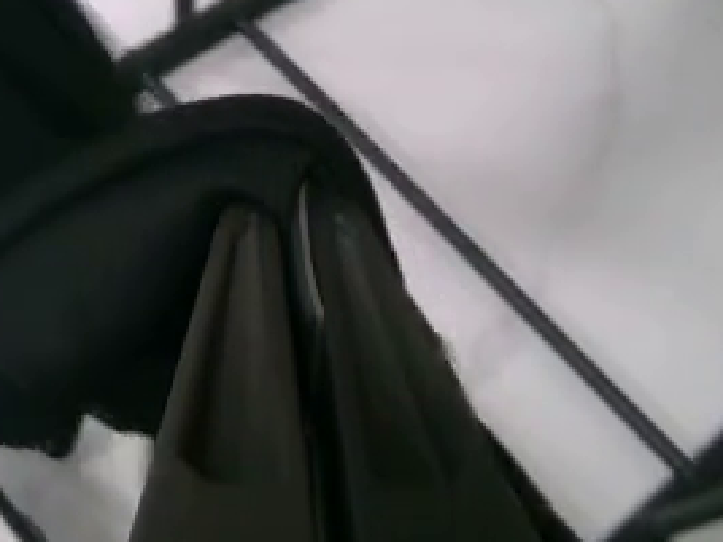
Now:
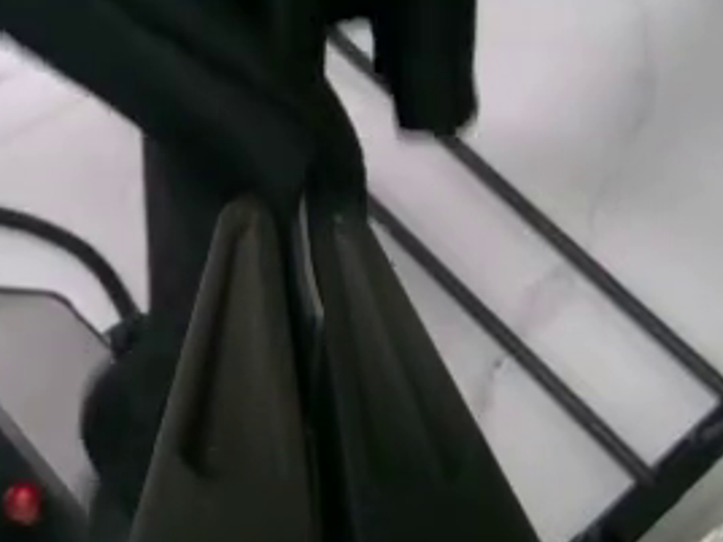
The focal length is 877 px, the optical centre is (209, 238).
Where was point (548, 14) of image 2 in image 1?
[509, 26]
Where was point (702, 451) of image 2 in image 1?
[653, 535]
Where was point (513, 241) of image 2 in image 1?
[454, 285]
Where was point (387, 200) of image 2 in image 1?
hidden
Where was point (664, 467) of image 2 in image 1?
out of view
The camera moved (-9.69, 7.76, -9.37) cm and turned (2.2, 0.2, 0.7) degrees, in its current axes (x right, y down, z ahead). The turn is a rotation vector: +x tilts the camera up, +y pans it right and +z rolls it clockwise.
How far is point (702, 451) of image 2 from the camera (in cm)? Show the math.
Match in image 1: (653, 535)
Lens distortion: small
With the camera's turn undone = (653, 535) rotated by (-2.2, -0.2, -0.7) degrees = (659, 567)
Parallax in y = 567 - 451 = 116 px
Pixels from centre = 567 - 238 = 329 px
Depth = (focal length * move down - pixels from centre * move ahead) / parallax = (877 * 7.76 - 329 * (-9.37)) / 116 = (6805.52 - (-3082.73)) / 116 = 9888.25 / 116 = 85.2 cm
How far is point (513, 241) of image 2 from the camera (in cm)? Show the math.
Match in image 1: (454, 285)
Lens distortion: small
With the camera's turn undone = (454, 285) rotated by (-2.2, -0.2, -0.7) degrees = (452, 316)
Parallax in y = 316 - 241 = 75 px
Pixels from centre = 316 - 238 = 78 px
Depth = (focal length * move down - pixels from centre * move ahead) / parallax = (877 * 7.76 - 78 * (-9.37)) / 75 = (6805.52 - (-730.86)) / 75 = 7536.38 / 75 = 100.5 cm
